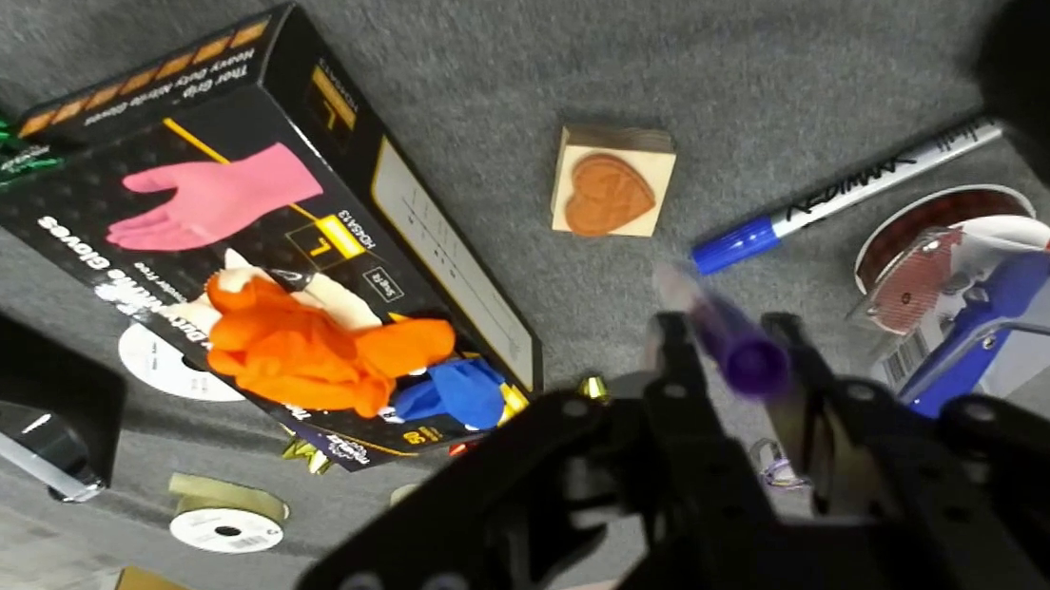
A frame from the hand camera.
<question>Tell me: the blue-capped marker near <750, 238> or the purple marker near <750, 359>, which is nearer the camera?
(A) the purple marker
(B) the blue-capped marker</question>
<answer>A</answer>
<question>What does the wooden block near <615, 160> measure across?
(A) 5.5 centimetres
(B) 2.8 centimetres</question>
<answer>A</answer>
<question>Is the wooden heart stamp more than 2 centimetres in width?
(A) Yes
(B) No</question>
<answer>A</answer>
